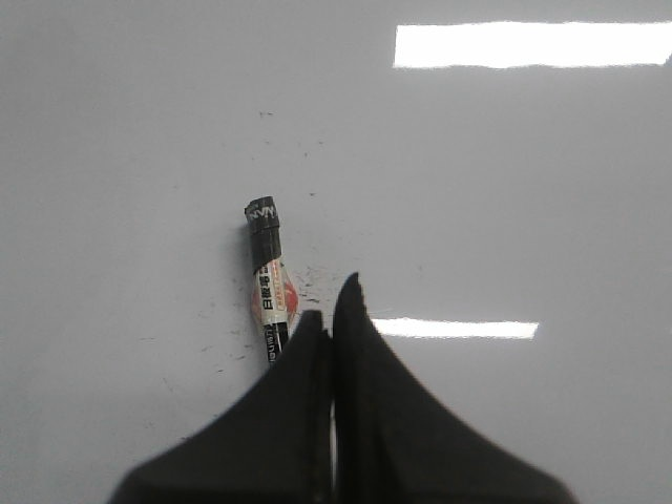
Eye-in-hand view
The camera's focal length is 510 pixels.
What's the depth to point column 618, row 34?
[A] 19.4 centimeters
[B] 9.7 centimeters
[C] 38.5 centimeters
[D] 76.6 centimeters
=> [C] 38.5 centimeters
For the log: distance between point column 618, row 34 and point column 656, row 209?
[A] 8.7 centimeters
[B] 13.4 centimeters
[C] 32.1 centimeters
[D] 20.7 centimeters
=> [B] 13.4 centimeters
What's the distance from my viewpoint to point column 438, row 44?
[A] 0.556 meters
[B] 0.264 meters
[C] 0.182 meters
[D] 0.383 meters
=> [D] 0.383 meters
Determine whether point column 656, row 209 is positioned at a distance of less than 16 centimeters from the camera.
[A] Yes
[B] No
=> [B] No
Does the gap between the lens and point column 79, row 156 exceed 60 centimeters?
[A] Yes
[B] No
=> [B] No
